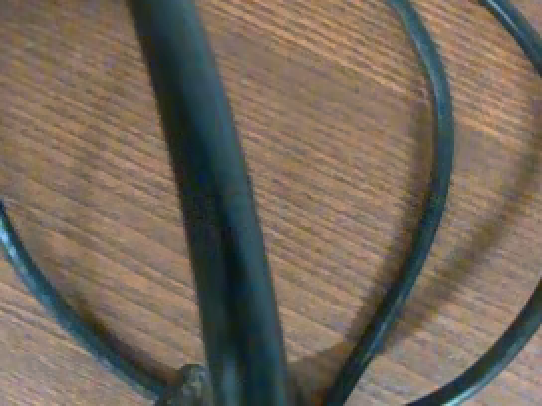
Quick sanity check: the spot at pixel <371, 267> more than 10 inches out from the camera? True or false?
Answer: false
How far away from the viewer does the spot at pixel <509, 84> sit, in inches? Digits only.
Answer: 7.4
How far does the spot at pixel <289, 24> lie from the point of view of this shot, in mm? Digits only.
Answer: 188
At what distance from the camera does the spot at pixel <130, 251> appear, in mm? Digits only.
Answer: 185
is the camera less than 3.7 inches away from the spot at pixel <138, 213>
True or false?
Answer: false
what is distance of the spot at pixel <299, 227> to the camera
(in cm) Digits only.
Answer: 18.6
